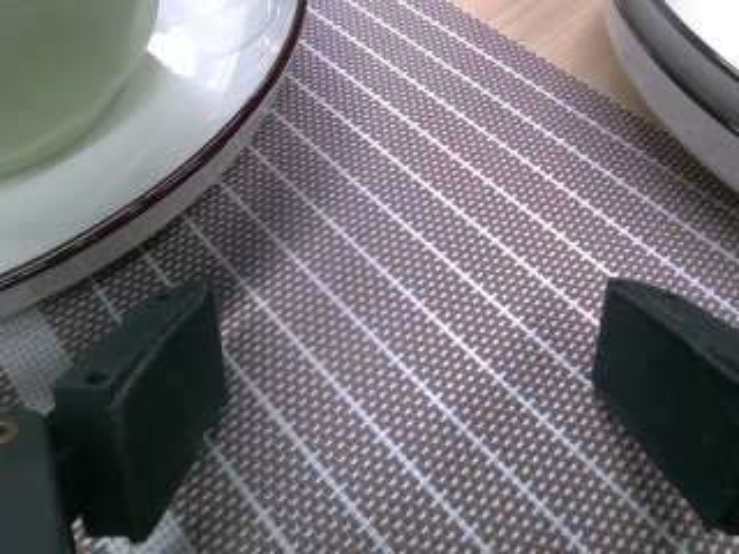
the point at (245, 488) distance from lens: 93 millimetres
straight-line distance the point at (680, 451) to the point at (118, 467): 75 millimetres
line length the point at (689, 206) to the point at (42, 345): 156 millimetres
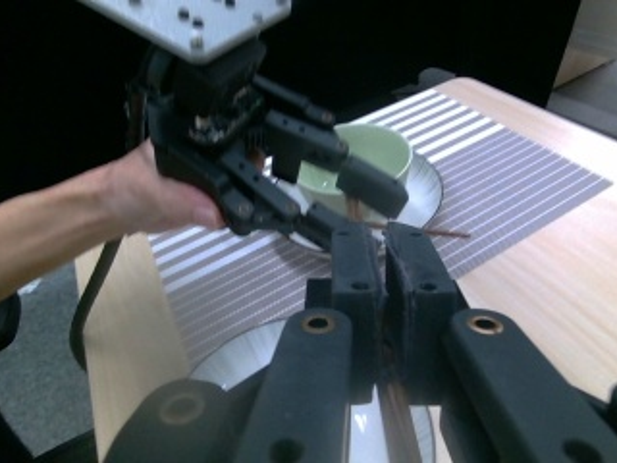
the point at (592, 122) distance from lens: 1573 millimetres
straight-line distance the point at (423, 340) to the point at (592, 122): 1917 millimetres
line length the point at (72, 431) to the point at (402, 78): 1607 millimetres
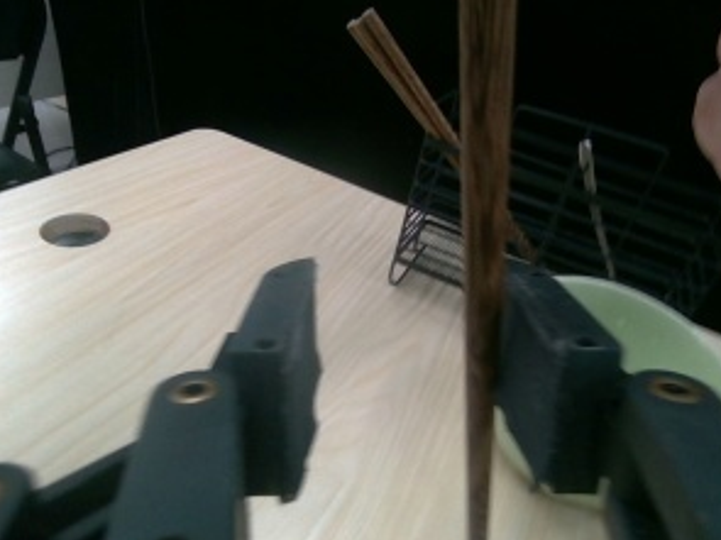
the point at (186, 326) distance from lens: 351 millimetres
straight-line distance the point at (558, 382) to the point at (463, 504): 240 millimetres
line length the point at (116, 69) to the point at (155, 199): 1096 millimetres
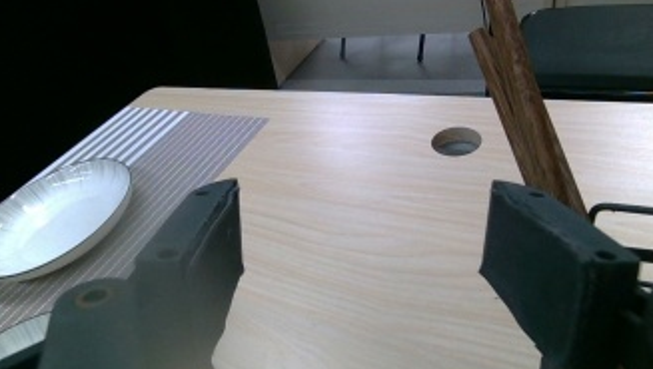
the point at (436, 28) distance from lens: 1586 millimetres
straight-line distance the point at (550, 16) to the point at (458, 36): 1031 millimetres
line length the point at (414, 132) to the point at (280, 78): 1740 millimetres
